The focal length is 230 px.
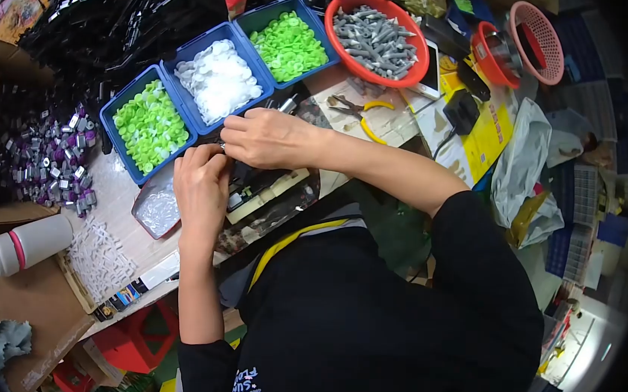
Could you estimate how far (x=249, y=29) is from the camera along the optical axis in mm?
284

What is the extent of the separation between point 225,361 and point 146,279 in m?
0.205

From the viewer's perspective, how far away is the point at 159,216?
308mm

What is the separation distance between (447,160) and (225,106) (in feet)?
1.398

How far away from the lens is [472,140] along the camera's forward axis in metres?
0.435

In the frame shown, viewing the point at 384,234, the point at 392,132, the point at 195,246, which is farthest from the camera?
the point at 384,234

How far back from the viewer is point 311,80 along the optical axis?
0.343 metres

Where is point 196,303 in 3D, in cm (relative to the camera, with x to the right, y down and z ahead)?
(-15.0, 14.1, 24.6)

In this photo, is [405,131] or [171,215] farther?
[405,131]

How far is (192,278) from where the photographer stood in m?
0.245

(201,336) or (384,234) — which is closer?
(201,336)

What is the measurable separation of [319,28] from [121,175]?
401 millimetres

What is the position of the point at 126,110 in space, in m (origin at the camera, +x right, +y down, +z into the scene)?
(-0.274, -0.126, 0.238)

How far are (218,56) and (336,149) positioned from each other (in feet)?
0.727

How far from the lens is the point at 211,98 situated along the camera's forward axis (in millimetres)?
293

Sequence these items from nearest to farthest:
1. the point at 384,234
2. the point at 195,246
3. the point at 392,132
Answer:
the point at 195,246
the point at 392,132
the point at 384,234

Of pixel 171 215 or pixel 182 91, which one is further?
pixel 171 215

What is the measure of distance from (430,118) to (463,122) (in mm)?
79

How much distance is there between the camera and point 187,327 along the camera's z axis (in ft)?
0.822

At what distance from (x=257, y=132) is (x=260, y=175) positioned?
86mm

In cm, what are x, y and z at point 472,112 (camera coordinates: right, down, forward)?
(33.6, -17.0, 37.4)

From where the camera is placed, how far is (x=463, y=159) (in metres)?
0.435

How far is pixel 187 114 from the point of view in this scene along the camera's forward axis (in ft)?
0.873
